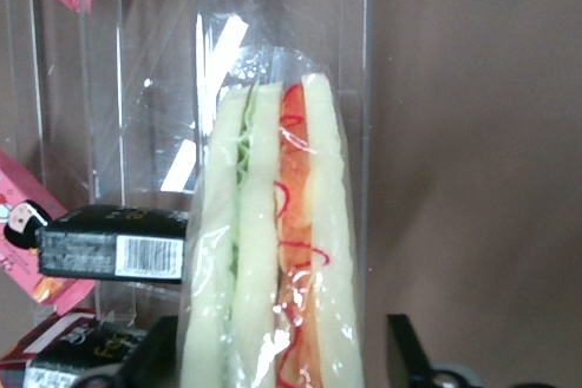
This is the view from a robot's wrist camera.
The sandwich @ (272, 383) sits 1.4 inches from the gripper's fingertips.
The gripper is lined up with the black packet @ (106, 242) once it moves 3.6 inches to the left and 0.4 inches up.
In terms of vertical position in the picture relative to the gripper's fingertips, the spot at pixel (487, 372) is further down.
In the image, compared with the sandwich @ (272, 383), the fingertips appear higher.
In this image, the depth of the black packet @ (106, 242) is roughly 8.6 inches.
